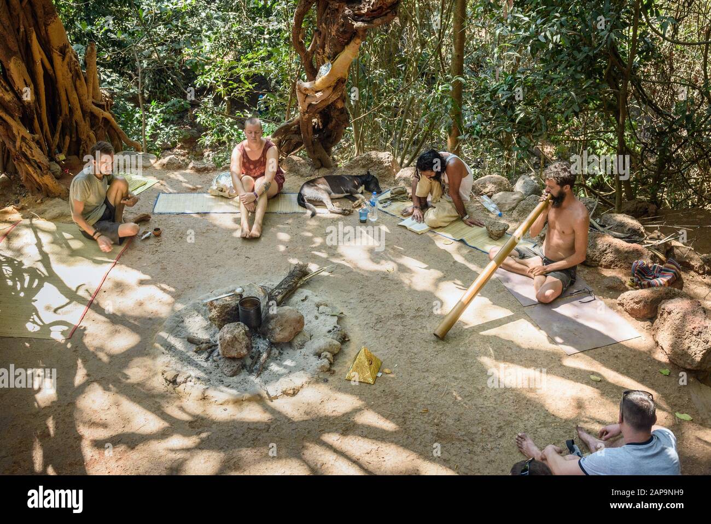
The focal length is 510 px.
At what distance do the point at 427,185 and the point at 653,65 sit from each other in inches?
136

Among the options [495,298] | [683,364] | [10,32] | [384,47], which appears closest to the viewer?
[683,364]

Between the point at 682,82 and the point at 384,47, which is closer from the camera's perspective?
the point at 682,82

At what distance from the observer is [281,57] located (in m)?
8.27

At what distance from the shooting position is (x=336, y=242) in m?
5.61

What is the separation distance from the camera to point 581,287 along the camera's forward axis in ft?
15.2

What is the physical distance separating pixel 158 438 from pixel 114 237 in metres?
2.86

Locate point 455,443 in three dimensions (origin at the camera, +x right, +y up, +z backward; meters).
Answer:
(0.62, -1.13, -3.19)

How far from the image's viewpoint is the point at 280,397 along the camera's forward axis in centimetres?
355

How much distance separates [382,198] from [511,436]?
3.90 m

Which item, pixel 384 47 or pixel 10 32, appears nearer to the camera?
pixel 10 32

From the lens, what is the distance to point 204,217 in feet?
20.0

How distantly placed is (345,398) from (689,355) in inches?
98.0

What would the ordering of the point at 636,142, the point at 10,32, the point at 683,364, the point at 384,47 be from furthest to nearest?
the point at 384,47 > the point at 636,142 > the point at 10,32 > the point at 683,364

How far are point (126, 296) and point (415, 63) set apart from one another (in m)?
5.44

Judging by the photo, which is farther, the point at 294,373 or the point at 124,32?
the point at 124,32

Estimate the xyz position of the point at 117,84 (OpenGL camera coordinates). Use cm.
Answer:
(-416, 311, -898)

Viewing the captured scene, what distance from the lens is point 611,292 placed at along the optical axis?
4.68m

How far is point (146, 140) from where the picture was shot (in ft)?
29.8

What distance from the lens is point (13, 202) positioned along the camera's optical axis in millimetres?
6199

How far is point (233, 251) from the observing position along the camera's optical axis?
5.40m

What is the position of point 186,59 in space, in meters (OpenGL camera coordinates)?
(-3.31, 3.95, -10.06)

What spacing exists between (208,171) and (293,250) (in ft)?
9.01
